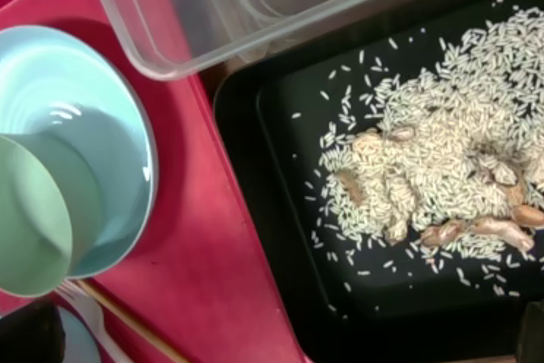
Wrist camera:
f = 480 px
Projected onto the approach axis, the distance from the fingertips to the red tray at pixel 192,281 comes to 0.199 m.
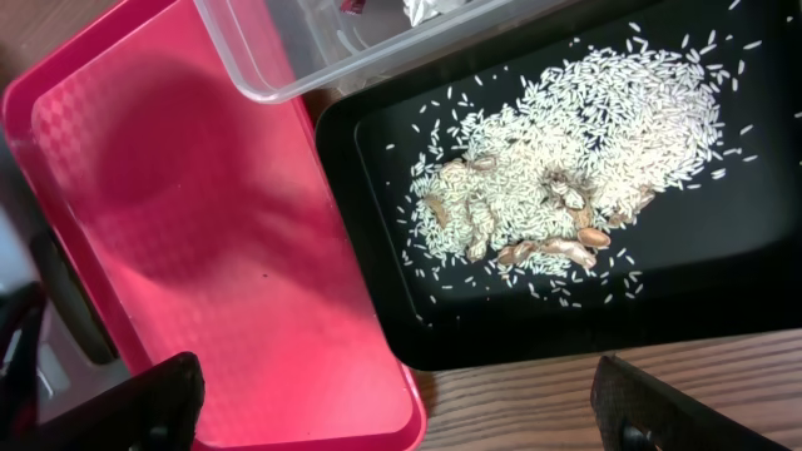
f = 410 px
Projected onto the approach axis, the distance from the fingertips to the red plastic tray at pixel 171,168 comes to 0.255 m.
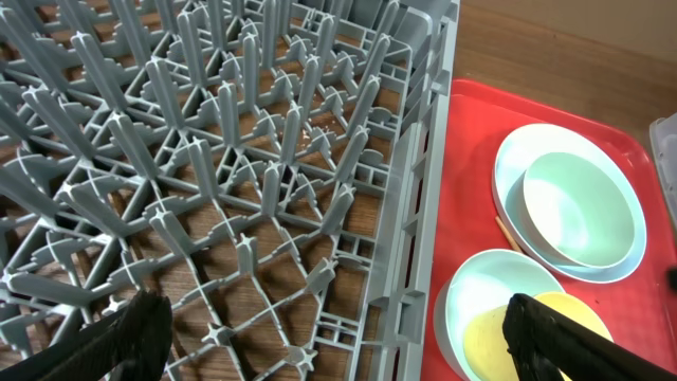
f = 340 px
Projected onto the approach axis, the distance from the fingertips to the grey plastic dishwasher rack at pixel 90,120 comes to 0.218 m.
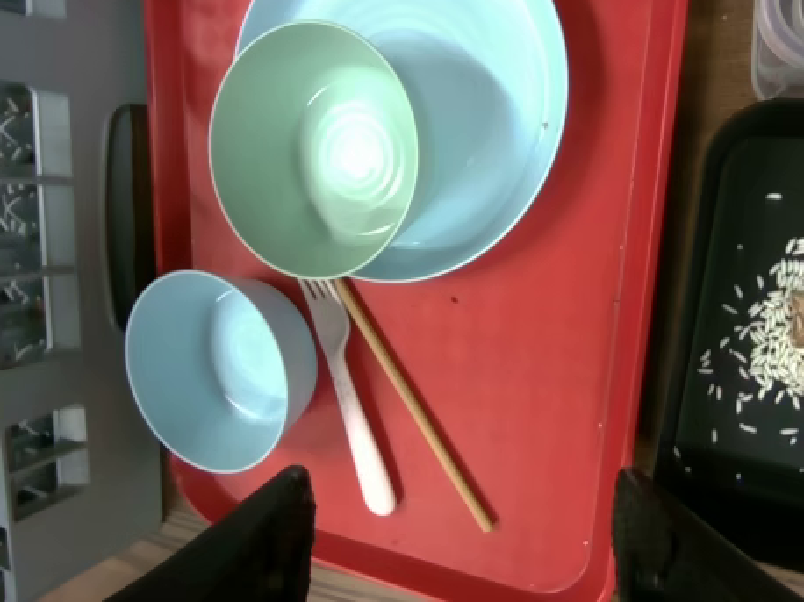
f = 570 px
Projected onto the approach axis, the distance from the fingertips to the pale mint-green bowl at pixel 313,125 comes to 0.249 m.
